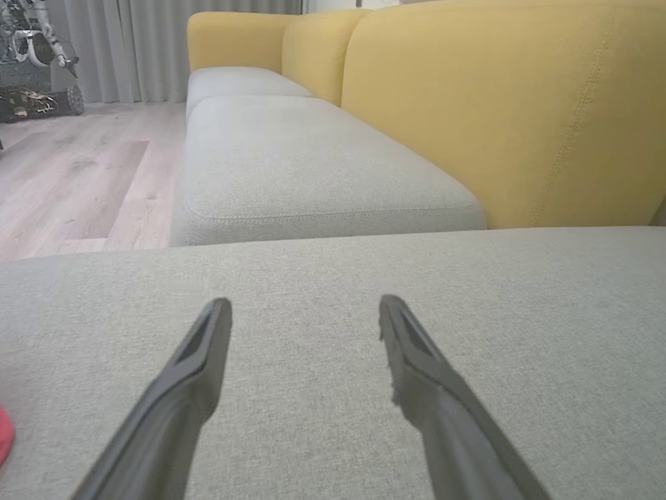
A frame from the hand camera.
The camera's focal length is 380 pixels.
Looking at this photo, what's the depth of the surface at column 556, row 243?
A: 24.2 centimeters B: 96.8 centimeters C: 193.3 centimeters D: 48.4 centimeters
D: 48.4 centimeters
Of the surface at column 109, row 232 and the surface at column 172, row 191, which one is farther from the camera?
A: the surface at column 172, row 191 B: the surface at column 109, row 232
A: the surface at column 172, row 191
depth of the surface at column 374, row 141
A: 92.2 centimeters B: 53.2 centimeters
A: 92.2 centimeters
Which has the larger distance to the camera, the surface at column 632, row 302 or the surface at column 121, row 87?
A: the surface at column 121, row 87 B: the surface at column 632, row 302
A: the surface at column 121, row 87
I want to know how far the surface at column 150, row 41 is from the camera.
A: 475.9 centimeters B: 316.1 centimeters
B: 316.1 centimeters
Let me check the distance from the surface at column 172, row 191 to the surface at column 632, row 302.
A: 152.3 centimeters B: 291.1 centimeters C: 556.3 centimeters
A: 152.3 centimeters
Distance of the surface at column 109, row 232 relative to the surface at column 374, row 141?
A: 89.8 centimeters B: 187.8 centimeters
A: 89.8 centimeters
